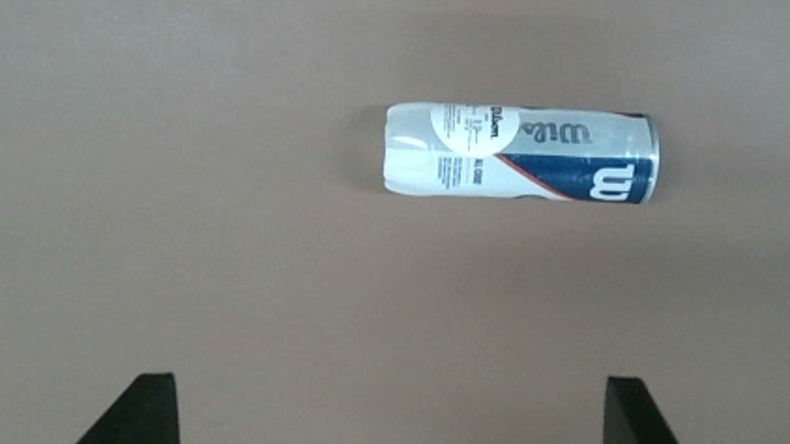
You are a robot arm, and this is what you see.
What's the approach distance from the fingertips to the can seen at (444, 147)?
0.395 meters
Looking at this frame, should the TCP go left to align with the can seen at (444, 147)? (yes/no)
no
